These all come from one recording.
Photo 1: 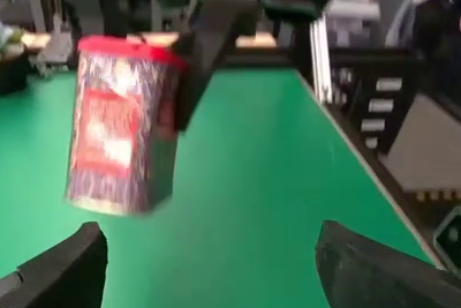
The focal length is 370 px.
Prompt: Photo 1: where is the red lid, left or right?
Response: left

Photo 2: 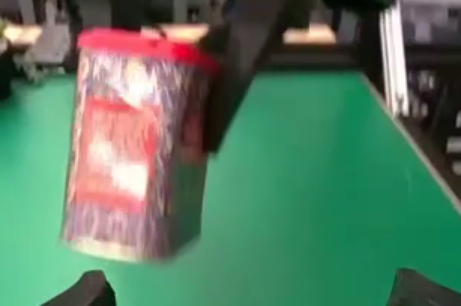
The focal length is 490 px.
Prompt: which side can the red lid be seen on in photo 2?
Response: left

